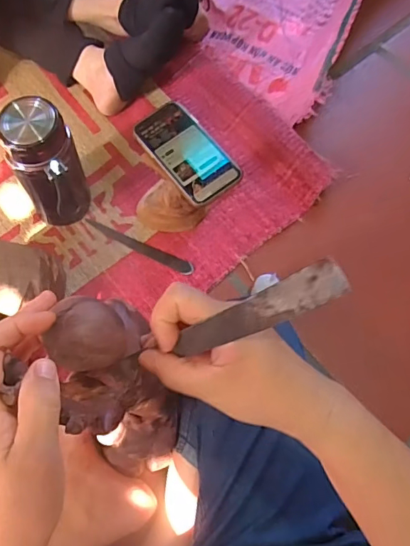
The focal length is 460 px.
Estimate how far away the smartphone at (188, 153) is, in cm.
60.2
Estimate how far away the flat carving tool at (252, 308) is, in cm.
27.3
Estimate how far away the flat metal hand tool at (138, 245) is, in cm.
76.0
